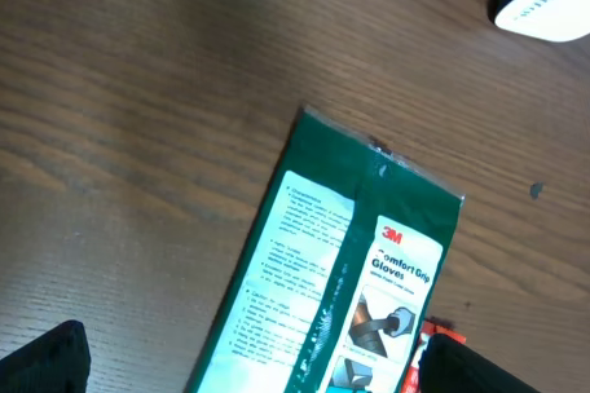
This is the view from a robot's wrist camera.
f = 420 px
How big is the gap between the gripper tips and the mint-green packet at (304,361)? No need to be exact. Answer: approx 0.18 m
